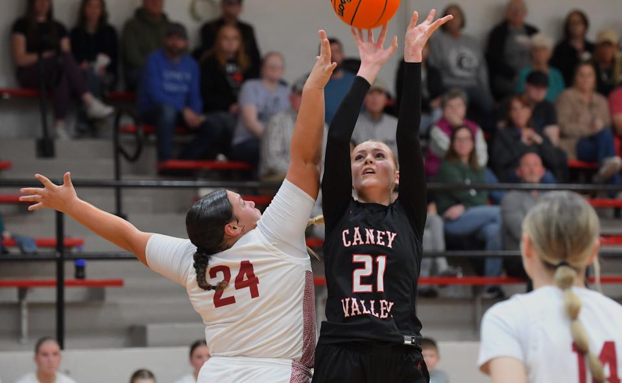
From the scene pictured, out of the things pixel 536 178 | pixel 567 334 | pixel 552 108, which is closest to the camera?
pixel 567 334

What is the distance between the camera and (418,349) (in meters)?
5.19

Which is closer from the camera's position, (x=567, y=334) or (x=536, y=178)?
(x=567, y=334)

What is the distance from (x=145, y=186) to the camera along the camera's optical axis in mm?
9529

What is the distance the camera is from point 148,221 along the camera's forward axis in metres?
12.5

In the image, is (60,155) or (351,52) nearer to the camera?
(60,155)

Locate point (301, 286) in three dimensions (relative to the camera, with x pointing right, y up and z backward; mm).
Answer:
(-33, -322, -5204)

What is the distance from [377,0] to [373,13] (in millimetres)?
55

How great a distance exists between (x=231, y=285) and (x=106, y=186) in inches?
173

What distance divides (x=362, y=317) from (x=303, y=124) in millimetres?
689

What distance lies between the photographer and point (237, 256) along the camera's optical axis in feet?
16.9

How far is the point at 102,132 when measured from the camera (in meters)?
14.4

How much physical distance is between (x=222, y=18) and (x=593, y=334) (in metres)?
11.4

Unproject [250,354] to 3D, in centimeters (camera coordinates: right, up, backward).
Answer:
(-20, -54, -509)

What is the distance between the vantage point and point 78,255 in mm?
9251

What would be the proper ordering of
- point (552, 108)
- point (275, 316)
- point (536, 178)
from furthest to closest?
1. point (552, 108)
2. point (536, 178)
3. point (275, 316)

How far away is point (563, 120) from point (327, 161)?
9.88m

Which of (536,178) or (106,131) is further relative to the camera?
(106,131)

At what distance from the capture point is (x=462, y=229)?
37.9ft

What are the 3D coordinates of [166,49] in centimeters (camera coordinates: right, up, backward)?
(-130, 127, -1369)

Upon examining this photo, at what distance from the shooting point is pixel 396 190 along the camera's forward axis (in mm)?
10764

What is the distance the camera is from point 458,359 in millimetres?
10008

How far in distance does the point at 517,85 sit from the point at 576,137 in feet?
2.92
